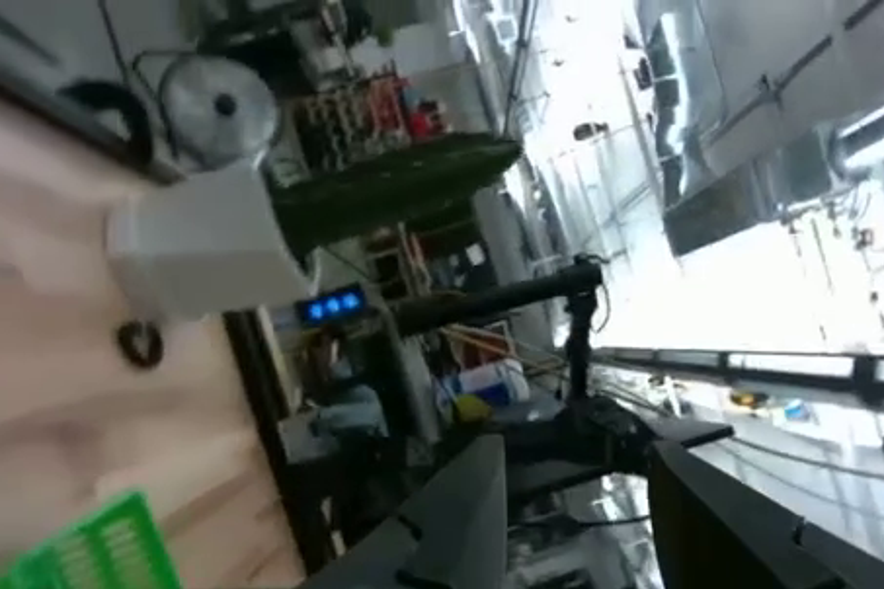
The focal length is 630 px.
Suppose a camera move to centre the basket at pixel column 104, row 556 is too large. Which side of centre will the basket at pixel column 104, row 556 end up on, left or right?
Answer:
right
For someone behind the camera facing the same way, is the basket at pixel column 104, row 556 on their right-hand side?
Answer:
no
